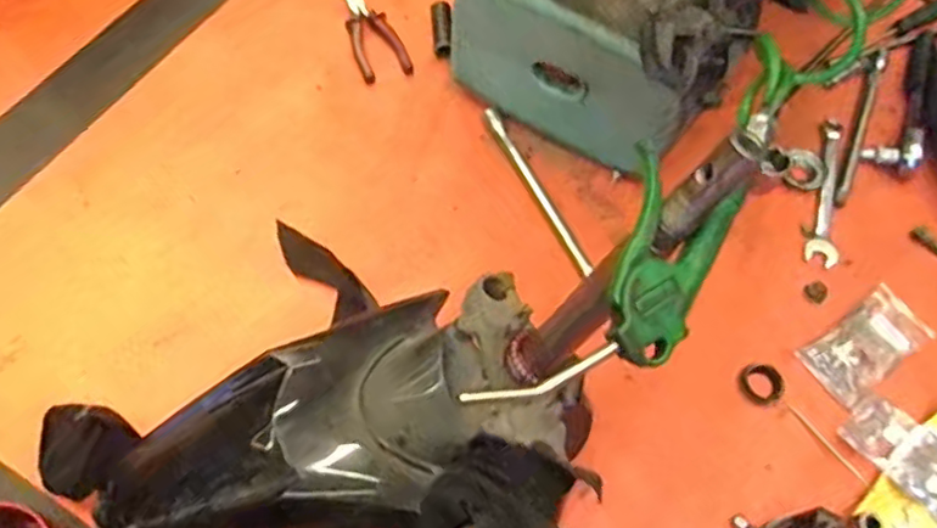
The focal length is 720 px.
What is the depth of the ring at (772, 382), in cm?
70.3
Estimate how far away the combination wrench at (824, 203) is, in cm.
81.3
